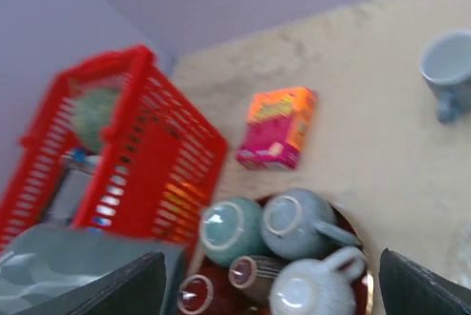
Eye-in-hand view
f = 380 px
Prompt: The mug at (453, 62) sits toward which compass direction, west or east, if this photo was taken with the camera level and looking south?
Response: west

Prompt: Would shoving the mug rightward bring it closer to the middle of the picture?
Response: no

